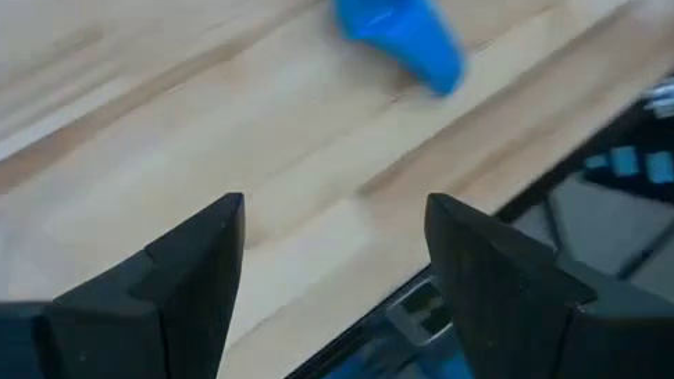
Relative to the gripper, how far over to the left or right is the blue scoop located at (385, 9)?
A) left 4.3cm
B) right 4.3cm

B

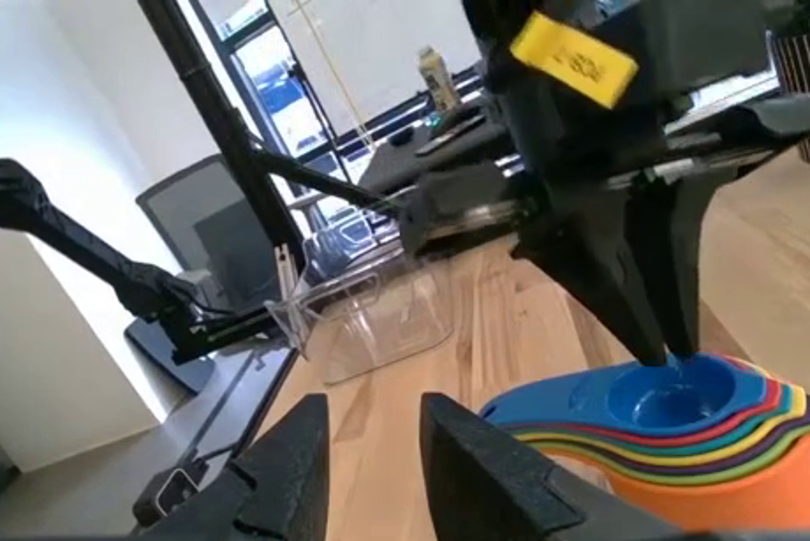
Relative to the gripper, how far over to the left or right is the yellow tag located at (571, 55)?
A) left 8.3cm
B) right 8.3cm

B

